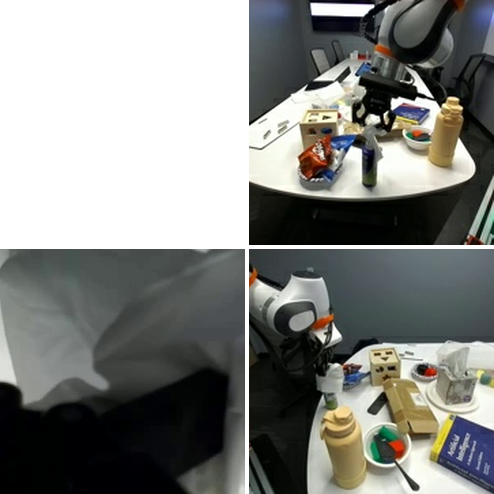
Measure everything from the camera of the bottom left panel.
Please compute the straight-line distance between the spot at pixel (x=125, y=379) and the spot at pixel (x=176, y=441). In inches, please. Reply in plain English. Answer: Approximately 0.9 inches.
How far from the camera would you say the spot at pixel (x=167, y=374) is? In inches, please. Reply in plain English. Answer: Around 6.0 inches.
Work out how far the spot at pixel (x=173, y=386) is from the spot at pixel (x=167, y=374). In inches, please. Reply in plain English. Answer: Straight line: 0.4 inches.
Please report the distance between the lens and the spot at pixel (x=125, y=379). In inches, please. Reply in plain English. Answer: 6.1 inches.
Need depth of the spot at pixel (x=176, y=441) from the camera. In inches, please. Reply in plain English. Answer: Approximately 5.5 inches.
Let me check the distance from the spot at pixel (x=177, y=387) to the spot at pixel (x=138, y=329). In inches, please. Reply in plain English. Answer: 0.8 inches
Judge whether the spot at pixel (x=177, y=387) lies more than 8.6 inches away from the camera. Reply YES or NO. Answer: NO
